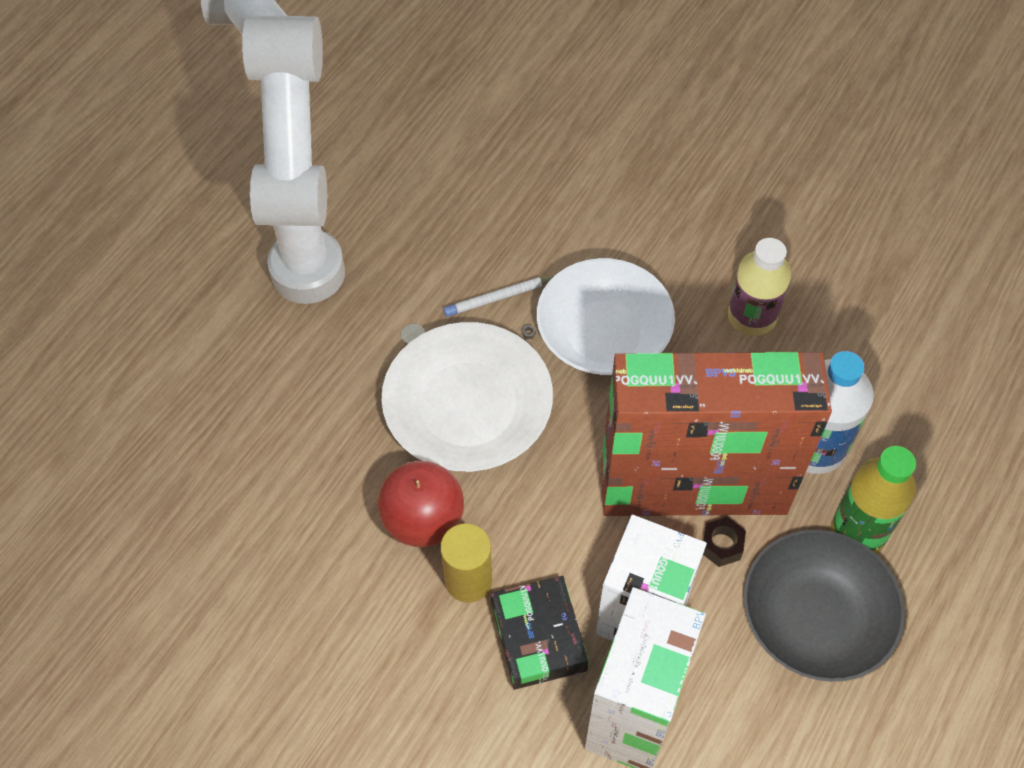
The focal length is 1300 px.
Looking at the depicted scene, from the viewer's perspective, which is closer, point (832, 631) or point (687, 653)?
point (687, 653)

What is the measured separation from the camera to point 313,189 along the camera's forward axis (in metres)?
1.258

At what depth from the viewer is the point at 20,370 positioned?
1.350 metres

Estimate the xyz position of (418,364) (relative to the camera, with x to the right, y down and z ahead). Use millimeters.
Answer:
(-96, -20, 1337)

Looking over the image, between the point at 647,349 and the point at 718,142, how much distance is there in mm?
303

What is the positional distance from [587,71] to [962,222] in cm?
46.5

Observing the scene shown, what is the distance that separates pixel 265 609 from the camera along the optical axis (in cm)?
121.9

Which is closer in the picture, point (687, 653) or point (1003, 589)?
point (687, 653)

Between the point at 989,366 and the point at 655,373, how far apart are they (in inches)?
17.54

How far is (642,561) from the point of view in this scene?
1.105m

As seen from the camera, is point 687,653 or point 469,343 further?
point 469,343

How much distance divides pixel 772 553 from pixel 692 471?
11.7 centimetres

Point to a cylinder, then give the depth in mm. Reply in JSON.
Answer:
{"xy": [467, 562], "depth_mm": 1154}

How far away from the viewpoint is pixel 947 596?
122.3 centimetres

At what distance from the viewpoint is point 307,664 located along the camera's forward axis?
1.193 meters

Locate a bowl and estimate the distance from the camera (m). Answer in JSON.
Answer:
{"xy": [604, 314], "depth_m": 1.376}

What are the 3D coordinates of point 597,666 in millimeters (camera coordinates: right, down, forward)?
(78, 258, 1191)

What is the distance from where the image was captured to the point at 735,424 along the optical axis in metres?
1.102

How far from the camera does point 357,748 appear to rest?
1.155 m
